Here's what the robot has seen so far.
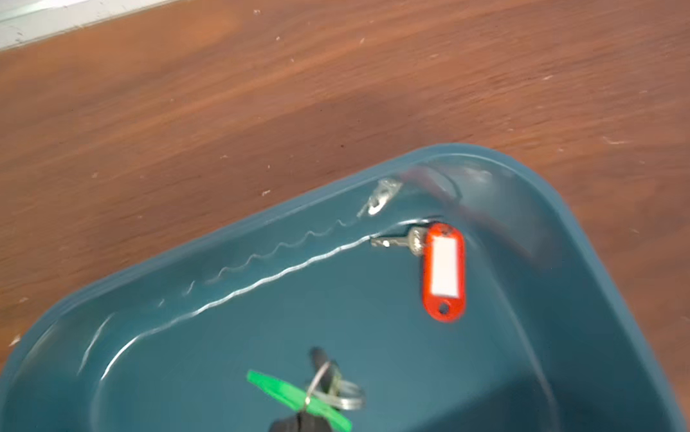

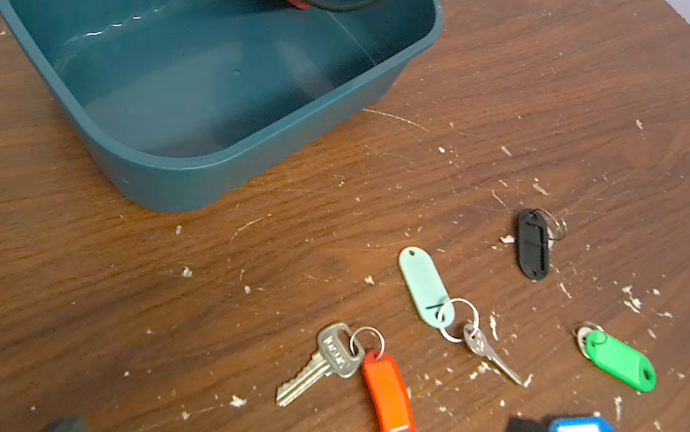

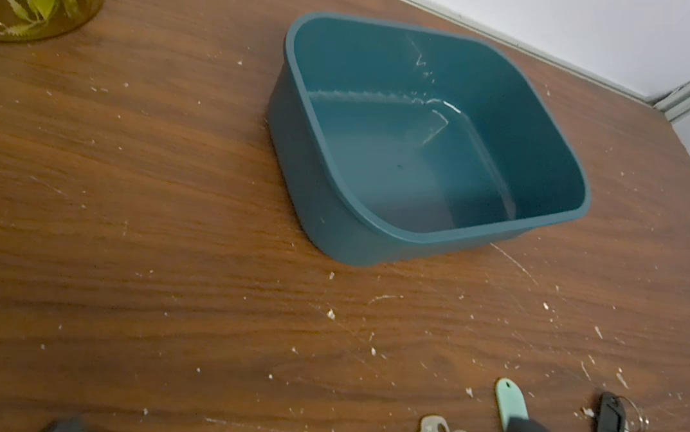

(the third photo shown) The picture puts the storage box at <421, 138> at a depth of 399 mm.
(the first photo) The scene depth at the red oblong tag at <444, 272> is 240 mm.
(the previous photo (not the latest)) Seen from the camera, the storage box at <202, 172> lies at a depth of 189 mm.
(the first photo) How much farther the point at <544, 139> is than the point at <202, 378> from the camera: 65 mm.
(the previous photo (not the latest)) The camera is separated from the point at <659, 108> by 481 mm.
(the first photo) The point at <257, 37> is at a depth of 274 mm.
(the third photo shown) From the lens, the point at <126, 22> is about 286 mm away.
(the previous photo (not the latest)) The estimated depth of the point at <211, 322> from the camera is 222 mm.
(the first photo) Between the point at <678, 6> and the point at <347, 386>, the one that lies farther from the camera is the point at <678, 6>.
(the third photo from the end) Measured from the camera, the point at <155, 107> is 253 mm away.
